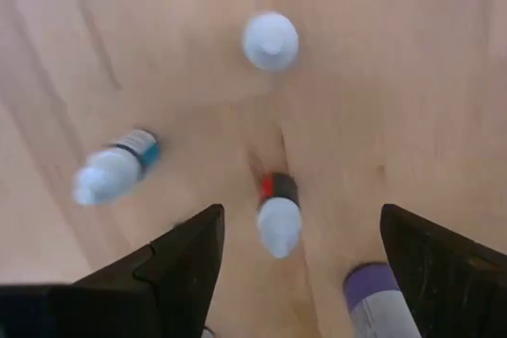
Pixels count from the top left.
Report the distance the red-banded bottle at x=277, y=215 lies ahead of the fingertips along the gripper's heading. In mm, please. No need to be exact.
=> 8 mm.
Looking at the gripper, is the red-banded bottle at x=277, y=215 off to its left or its right?
a: right
b: left
=> b
